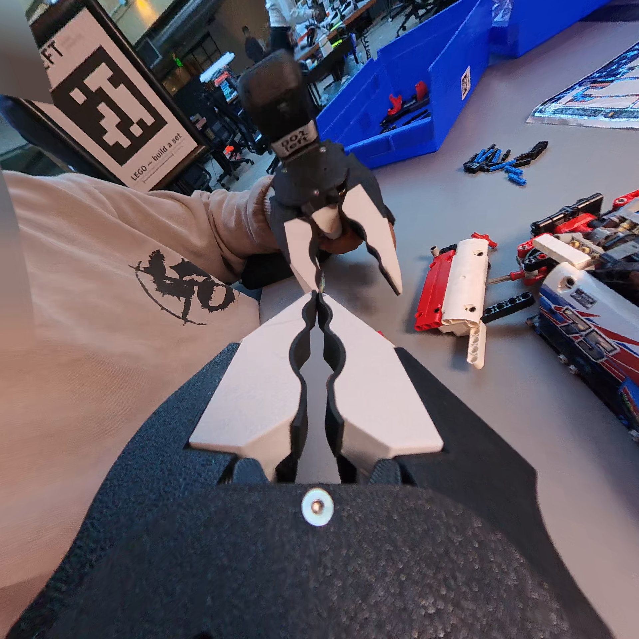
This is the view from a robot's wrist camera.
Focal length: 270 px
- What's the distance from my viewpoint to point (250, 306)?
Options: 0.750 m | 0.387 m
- 0.387 m
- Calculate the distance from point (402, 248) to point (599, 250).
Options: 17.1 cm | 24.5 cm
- 17.1 cm
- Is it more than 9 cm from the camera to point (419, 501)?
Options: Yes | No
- No
